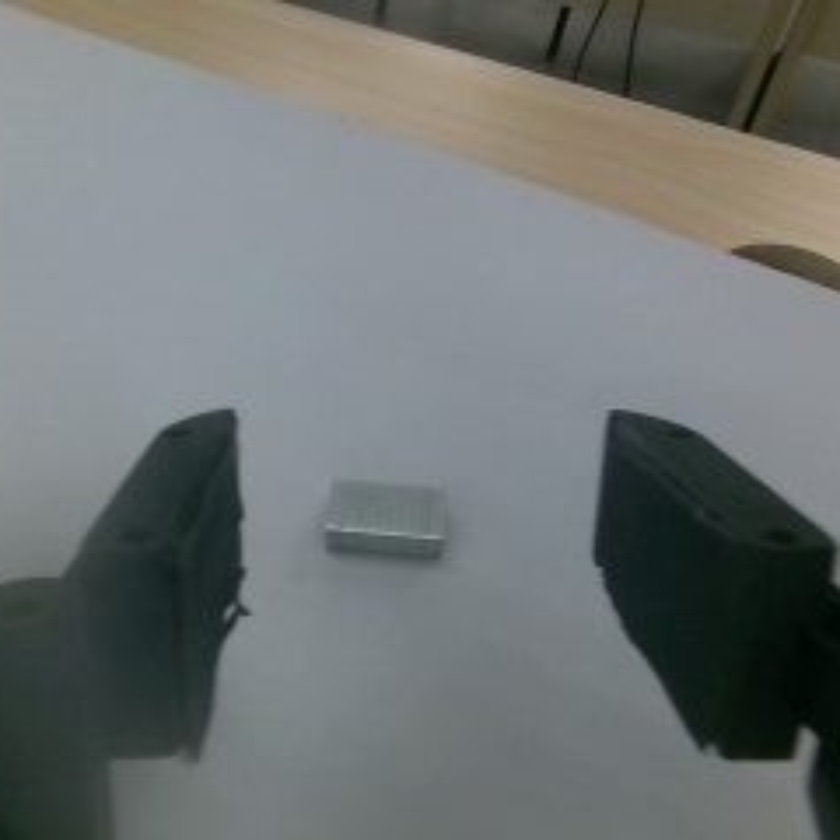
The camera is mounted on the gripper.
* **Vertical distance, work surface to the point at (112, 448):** 0 cm.
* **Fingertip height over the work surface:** 5 cm.
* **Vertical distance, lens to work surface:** 14 cm.
